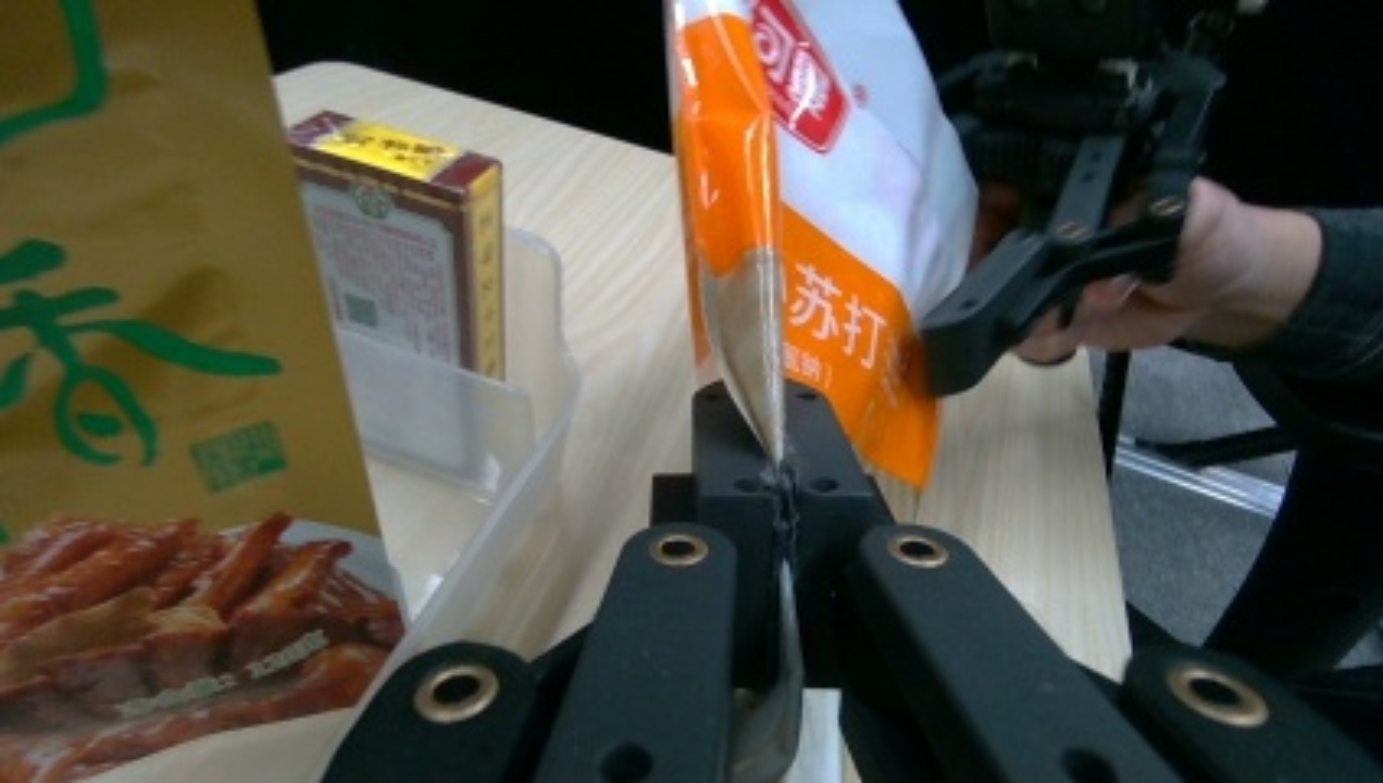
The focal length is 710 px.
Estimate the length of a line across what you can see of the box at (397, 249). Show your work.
Actual size ≈ 6.8 cm
Opposite edges: (395, 127), (399, 342)
Size in the image = √((399 - 395)² + (342 - 127)²) = 215 px
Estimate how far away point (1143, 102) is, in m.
0.208
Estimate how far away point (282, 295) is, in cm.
13.2
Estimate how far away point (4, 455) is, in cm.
12.5
